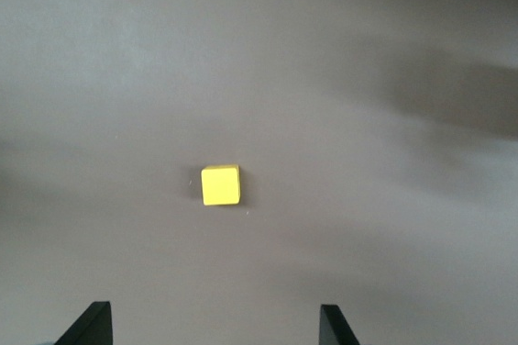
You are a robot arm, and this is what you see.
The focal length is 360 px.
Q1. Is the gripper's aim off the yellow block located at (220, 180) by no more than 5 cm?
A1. Yes.

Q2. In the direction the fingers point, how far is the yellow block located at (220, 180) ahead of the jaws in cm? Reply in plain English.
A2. 34 cm or so.

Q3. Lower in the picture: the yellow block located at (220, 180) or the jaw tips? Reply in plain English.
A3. In the picture, the jaw tips appear lower than the yellow block located at (220, 180).

